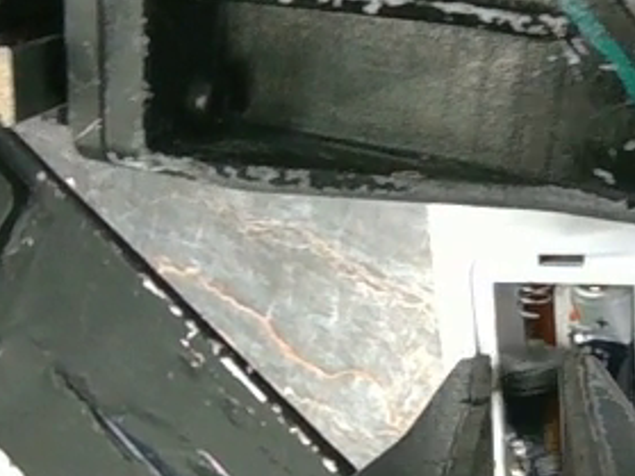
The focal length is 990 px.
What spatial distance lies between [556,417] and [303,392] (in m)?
0.267

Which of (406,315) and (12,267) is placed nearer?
(406,315)

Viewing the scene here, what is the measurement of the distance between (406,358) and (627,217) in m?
0.267

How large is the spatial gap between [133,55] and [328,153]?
1.02 inches

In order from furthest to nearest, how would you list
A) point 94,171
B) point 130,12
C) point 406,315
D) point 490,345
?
point 94,171 > point 406,315 > point 490,345 > point 130,12

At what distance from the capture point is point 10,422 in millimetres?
488

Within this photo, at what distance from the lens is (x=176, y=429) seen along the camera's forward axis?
442mm

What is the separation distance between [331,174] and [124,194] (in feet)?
1.126

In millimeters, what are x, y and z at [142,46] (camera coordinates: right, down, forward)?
(-19, -22, 120)

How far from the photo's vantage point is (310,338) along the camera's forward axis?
16.09 inches

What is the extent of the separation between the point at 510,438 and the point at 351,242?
248 millimetres

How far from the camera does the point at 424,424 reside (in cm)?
11.2

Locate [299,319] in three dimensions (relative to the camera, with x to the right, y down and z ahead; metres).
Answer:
(-0.006, 0.033, 0.411)

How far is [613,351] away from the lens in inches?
5.65

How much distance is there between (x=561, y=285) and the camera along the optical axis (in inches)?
5.60

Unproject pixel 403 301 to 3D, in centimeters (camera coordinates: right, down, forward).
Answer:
(3.4, 2.5, 38.6)

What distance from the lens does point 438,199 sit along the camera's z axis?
126mm

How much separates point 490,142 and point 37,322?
1.264 feet

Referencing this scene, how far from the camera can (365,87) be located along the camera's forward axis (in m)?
0.129

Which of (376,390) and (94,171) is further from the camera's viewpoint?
(94,171)

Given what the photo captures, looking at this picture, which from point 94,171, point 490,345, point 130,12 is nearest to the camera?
point 130,12

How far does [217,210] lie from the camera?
43.2 centimetres

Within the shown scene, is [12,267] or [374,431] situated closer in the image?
[374,431]
